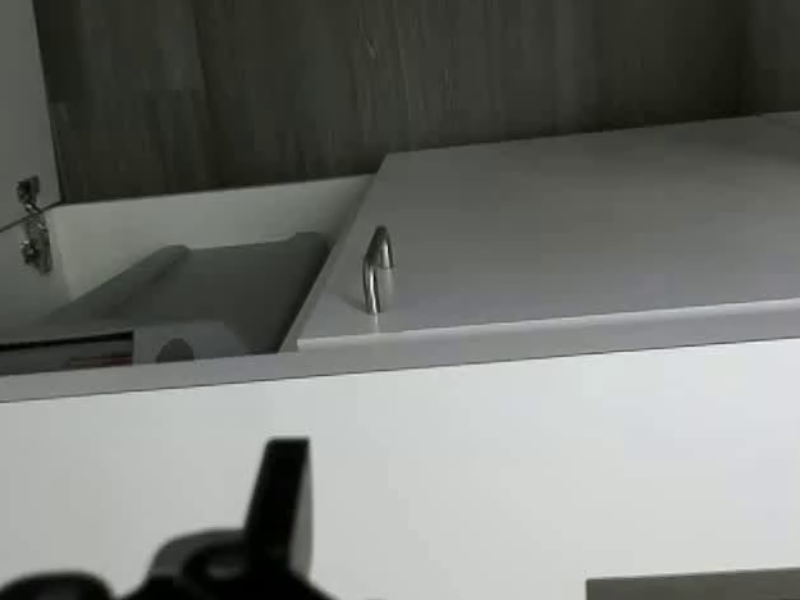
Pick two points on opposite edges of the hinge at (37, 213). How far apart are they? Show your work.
Physical size ≈ 11.8 cm
Opposite edges: (35, 177), (42, 272)
Apparent size = √((42 − 35)² + (272 − 177)²) = 95 px
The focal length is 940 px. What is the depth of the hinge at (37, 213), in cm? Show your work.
Distance = focal length × physical size / apparent size = 940 × 11.8 / 95 = 116.8 cm
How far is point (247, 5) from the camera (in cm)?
125.4
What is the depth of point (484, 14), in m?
1.236
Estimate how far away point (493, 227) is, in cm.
75.3
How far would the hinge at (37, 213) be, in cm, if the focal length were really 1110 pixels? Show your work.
Distance = focal length × physical size / apparent size = 1110 × 11.8 / 95 = 137.9 cm
